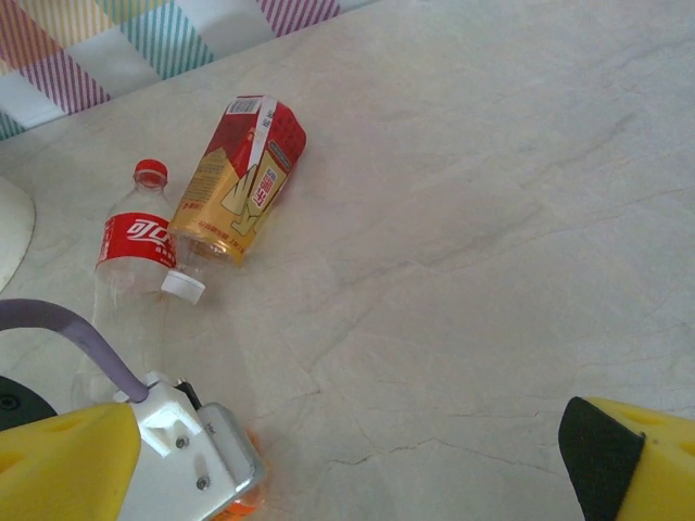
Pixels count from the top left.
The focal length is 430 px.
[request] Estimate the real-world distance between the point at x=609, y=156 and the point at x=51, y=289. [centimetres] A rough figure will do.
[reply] About 53 centimetres
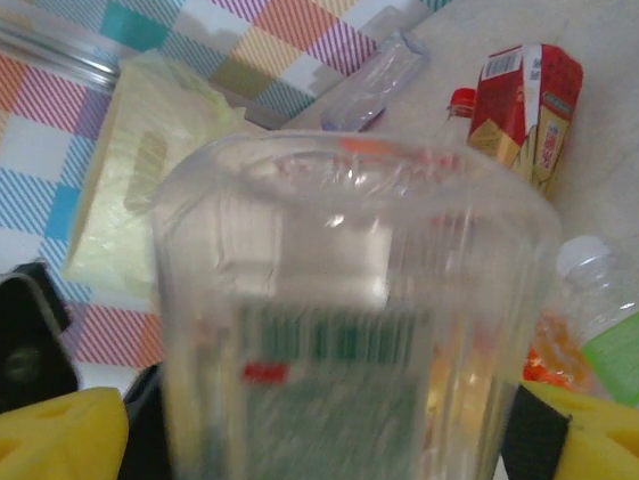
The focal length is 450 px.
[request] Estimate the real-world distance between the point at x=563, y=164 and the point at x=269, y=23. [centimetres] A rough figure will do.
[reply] About 43 centimetres
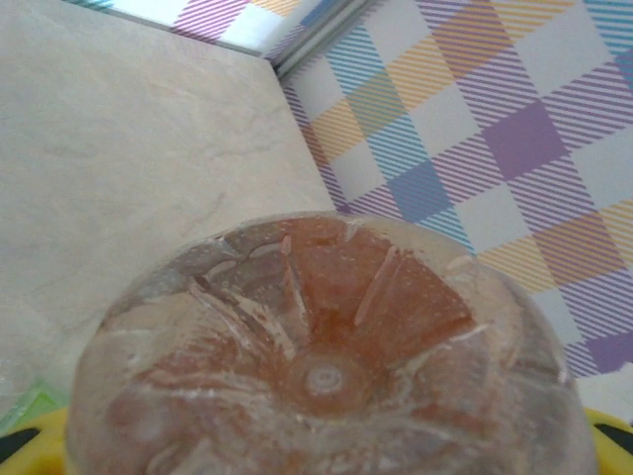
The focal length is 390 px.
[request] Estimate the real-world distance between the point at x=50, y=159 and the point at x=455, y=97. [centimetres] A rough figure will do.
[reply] About 55 centimetres
